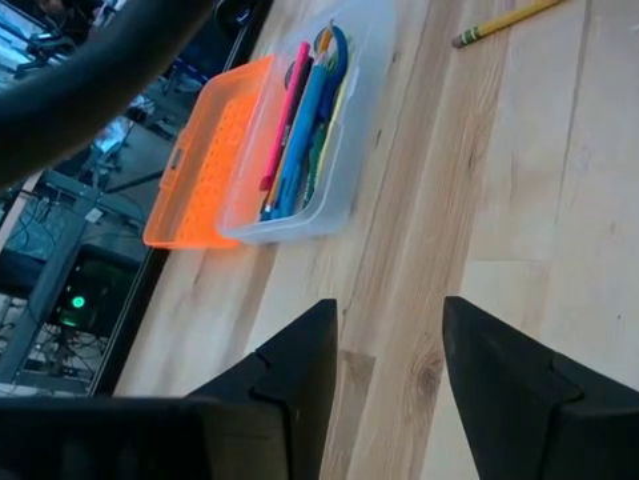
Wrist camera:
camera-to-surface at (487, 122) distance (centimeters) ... 25.1
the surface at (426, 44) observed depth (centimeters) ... 32.6
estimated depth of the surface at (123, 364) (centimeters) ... 49.4
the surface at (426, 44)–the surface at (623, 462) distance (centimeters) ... 33.5
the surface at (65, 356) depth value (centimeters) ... 279.4
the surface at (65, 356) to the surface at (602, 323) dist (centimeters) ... 320.3
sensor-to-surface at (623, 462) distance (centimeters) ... 4.3
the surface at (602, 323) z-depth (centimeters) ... 16.6
